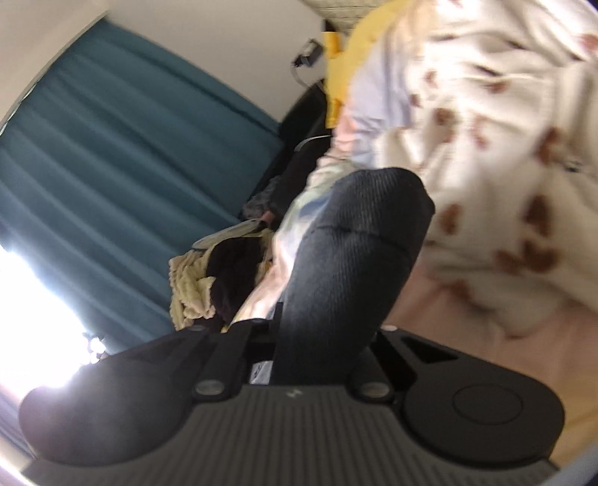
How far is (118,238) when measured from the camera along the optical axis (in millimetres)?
1268

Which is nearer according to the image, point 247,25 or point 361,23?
point 361,23

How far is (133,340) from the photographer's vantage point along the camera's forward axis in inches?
49.89

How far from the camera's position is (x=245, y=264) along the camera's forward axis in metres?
1.073

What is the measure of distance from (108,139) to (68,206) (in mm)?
436

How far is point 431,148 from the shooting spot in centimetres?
20.7

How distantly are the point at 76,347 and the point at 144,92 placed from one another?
1.436 metres

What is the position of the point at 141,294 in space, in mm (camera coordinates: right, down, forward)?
(-807, 282, 1307)

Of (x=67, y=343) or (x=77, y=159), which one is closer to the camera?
(x=67, y=343)

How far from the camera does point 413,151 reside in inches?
9.00

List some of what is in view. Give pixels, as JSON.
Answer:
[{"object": "black garment", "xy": [355, 254]}, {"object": "white bear-print blanket", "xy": [505, 149]}]

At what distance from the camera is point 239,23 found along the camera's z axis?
3.268 feet

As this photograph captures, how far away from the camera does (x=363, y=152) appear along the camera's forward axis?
16.19 inches

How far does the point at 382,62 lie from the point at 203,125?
1.384m

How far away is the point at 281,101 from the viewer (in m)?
1.454

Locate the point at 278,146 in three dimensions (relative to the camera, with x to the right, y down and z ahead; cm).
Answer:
(-9.3, -58.5, 164.3)

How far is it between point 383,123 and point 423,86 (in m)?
0.130

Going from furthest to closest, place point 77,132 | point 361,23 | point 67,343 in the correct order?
point 77,132, point 67,343, point 361,23
